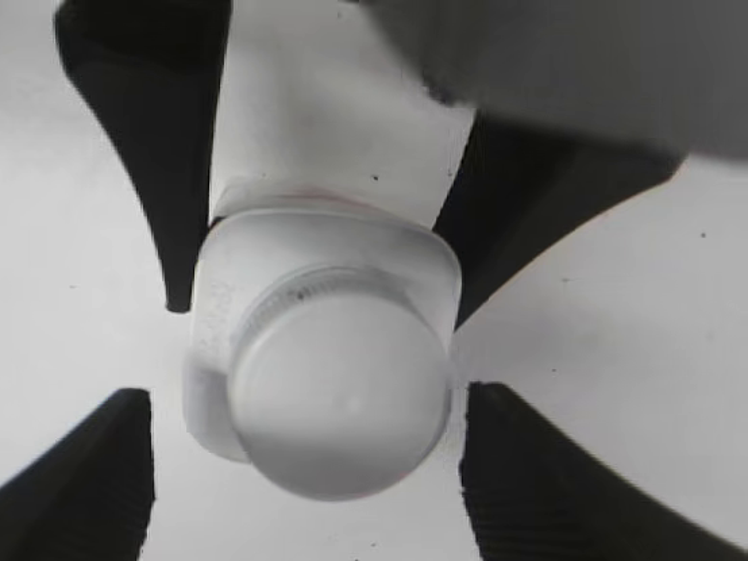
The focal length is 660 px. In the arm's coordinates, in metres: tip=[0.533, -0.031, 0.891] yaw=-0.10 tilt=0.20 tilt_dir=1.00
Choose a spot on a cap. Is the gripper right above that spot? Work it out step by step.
Cap: pixel (336, 392)
Going straight down, the gripper lands at: (312, 438)
Offset right in the picture ≈ 0.004 m
Offset up in the picture ≈ 0.009 m
Picture right, in the arm's axes = (cos(yaw), sin(yaw)) = (cos(-0.10), sin(-0.10)) = (0.995, -0.100)
Picture up, in the arm's axes = (-sin(yaw), cos(yaw)) = (0.100, 0.995)
Move = offset right * picture right + offset up * picture up = 0.004 * (0.995, -0.100) + 0.009 * (0.100, 0.995) = (0.005, 0.009) m
Target = tip + move = (0.533, -0.031) + (0.005, 0.009) = (0.538, -0.022) m
Length of the move = sqrt(0.005^2 + 0.009^2) = 0.010 m
Lined up (within 0.02 m)? 0.010 < 0.02, so yes
